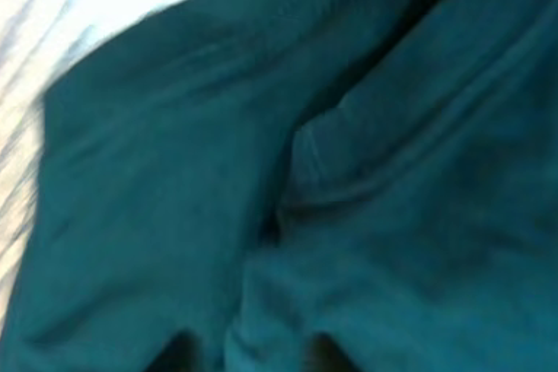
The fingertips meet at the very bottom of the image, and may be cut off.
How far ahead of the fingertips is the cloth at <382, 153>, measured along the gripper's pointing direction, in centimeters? 6.7 cm.
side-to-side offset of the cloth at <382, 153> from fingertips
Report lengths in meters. Right: 0.041 m.
